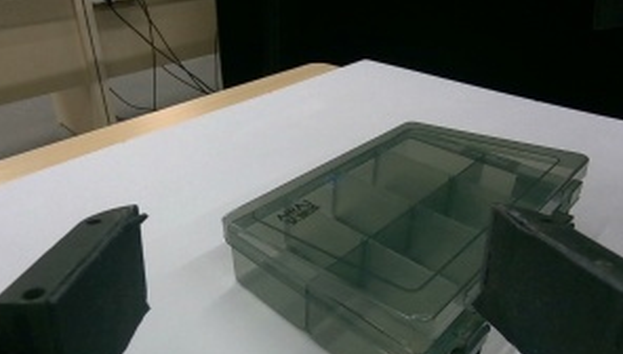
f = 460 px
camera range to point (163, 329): 24 cm.
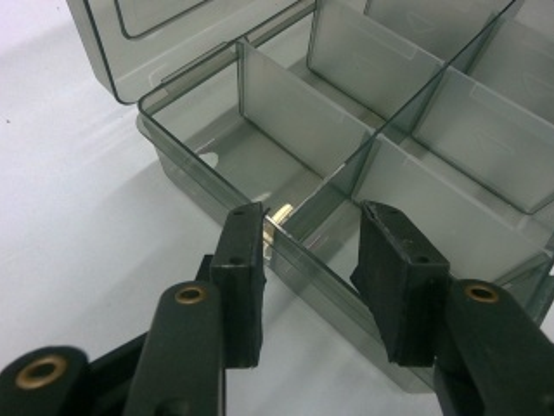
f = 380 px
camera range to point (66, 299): 13 cm.
